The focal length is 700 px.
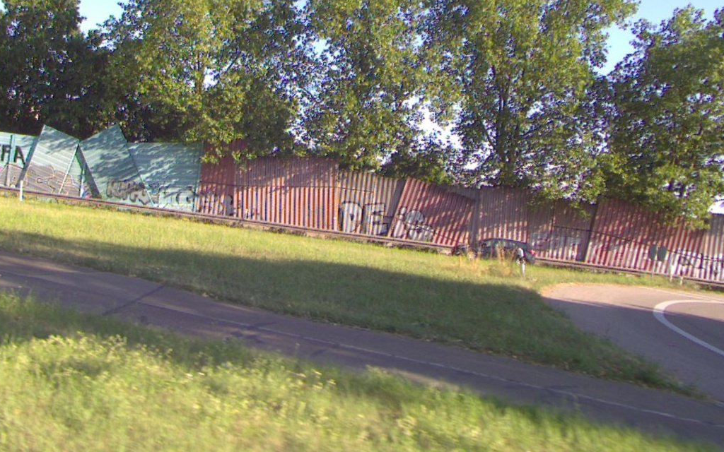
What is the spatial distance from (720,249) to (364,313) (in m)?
40.1

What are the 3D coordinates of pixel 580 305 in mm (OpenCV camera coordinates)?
(5747, 2037, 19738)

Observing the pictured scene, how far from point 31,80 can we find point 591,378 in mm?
47959

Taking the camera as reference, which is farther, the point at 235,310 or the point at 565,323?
the point at 565,323

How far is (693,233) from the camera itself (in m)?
45.2

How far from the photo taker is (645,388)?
9.51 meters

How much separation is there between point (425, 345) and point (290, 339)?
2.21m

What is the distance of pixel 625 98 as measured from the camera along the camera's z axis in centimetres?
4699

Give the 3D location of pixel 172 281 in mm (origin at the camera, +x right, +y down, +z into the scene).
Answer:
(-3296, 938, 11811)

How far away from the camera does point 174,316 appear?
8.81m

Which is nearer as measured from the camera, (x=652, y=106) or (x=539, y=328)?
(x=539, y=328)

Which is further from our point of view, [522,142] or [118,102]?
[522,142]

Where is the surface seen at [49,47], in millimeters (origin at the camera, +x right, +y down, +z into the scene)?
(-21301, -11753, 45057)

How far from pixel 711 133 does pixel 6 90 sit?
44705 mm

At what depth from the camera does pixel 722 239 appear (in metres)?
45.5

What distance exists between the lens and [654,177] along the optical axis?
1673 inches

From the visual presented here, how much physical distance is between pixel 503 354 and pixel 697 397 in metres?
2.31

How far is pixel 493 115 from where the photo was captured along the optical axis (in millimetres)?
43511

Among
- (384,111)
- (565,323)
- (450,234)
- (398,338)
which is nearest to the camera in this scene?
(398,338)

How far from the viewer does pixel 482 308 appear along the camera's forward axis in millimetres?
14816

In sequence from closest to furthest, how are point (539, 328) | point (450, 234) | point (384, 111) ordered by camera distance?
1. point (539, 328)
2. point (384, 111)
3. point (450, 234)

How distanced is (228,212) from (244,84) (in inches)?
308

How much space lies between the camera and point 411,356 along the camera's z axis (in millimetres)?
8790
